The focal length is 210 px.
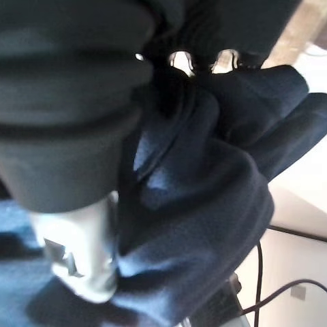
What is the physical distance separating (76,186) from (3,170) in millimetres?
21

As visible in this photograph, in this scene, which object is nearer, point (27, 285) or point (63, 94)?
point (63, 94)

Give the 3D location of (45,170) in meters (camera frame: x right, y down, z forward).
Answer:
(-0.035, 0.002, 0.065)

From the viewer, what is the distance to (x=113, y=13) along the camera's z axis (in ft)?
0.171

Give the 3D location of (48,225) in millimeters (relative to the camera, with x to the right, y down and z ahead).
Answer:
(-41, 22, 77)

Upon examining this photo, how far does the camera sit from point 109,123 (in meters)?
0.063

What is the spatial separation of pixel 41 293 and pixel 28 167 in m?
0.057

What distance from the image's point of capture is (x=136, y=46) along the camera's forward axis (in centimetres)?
6.4

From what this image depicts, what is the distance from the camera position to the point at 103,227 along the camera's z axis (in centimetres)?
7.8

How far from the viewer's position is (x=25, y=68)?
1.94 inches

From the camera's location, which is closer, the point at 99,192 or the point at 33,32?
the point at 33,32

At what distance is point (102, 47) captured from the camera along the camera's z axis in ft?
0.179

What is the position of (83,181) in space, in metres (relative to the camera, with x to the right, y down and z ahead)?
(-0.026, 0.006, 0.070)

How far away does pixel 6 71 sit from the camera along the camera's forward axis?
50 mm

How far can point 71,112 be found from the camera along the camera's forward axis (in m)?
0.057

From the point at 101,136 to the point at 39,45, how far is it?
0.024 meters

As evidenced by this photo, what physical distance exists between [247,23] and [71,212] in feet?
0.342

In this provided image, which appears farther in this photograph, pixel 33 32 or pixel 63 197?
pixel 63 197

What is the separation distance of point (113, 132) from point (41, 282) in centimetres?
6.9

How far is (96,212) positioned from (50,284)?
1.57 inches

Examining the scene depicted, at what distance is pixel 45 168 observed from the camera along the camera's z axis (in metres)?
0.064
